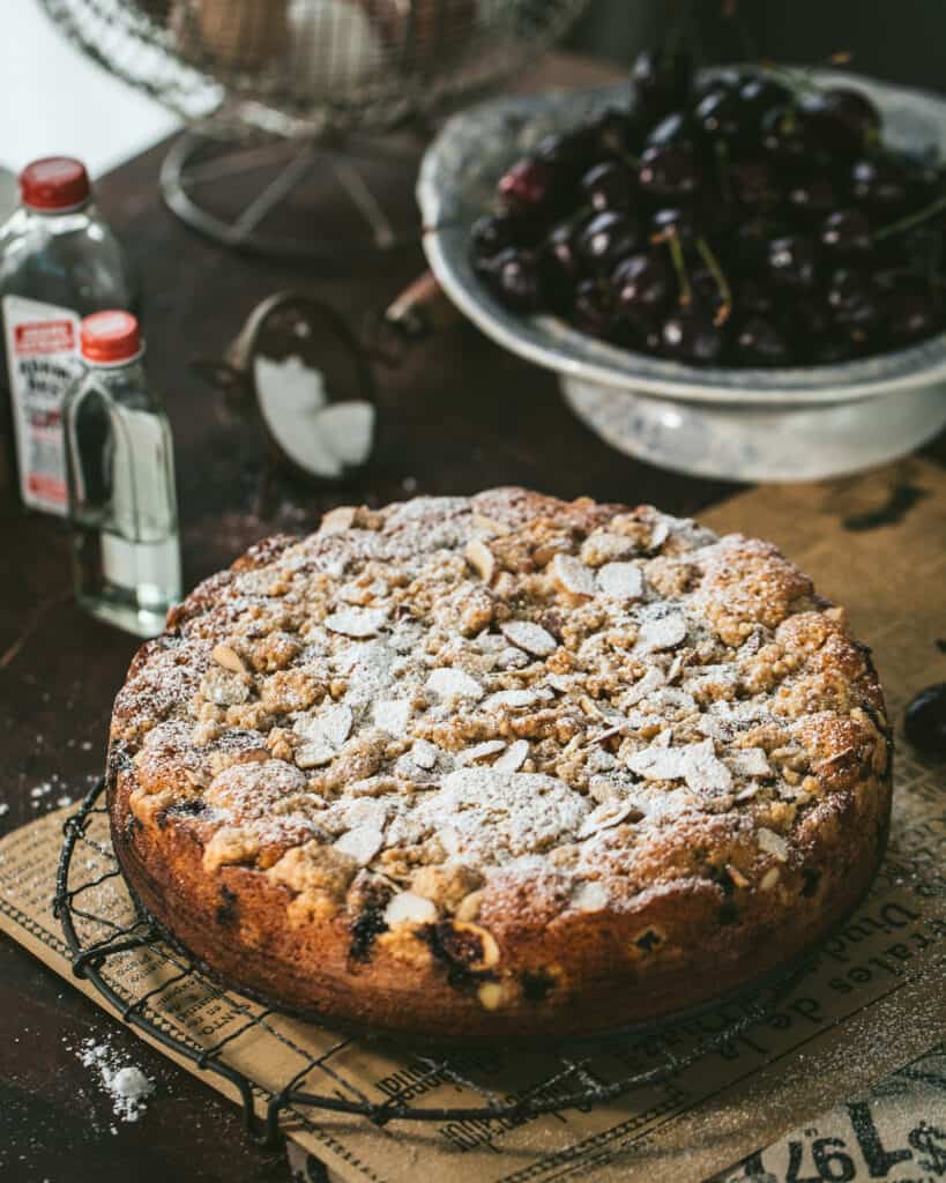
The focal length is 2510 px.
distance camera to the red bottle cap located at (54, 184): 93.1cm
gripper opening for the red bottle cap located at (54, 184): 2.5cm
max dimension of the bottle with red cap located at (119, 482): 12.1cm
